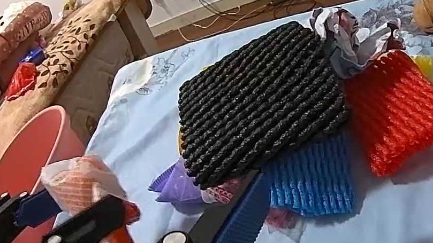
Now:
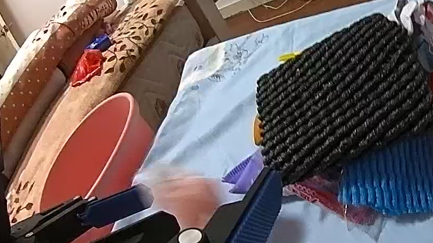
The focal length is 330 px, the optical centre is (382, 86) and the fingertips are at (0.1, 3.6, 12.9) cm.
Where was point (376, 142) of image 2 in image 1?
[290, 142]
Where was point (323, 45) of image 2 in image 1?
[241, 52]
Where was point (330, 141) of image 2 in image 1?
[246, 142]
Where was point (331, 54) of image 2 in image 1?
[248, 60]
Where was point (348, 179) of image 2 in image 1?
[266, 180]
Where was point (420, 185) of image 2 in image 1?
[336, 186]
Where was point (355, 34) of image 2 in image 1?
[271, 41]
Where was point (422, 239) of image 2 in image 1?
[343, 239]
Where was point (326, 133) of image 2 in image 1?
[242, 135]
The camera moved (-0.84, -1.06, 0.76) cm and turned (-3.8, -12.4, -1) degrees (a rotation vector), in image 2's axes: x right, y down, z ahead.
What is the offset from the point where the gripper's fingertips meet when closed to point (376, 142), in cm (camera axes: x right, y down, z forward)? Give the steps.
Match in image 1: (290, 142)
Lens distortion: too large to triangulate
Estimated depth ~ 16.5 cm
Right of the camera = (x - centre x) * depth / focal length = (376 - 382) * 16.5 / 330 = -0.3 cm
Down from the camera = (y - centre y) * depth / focal length = (142 - 86) * 16.5 / 330 = 2.8 cm
From the fingertips = (right, down, depth) - fingertips = (-0.3, 2.8, 16.5) - (0.1, 3.6, 12.9) = (-0.4, -0.8, 3.6) cm
Would closing now pinch that exact spot? no
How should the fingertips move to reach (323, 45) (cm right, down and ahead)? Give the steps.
Match in image 1: (241, 52)
Lens distortion: too large to triangulate
Estimated depth ~ 19.7 cm
Right of the camera = (x - centre x) * depth / focal length = (323 - 382) * 19.7 / 330 = -3.5 cm
Down from the camera = (y - centre y) * depth / focal length = (45 - 86) * 19.7 / 330 = -2.4 cm
From the fingertips = (right, down, depth) - fingertips = (-3.5, -2.4, 19.7) - (0.1, 3.6, 12.9) = (-3.6, -6.0, 6.8) cm
Would closing now pinch that exact spot? no
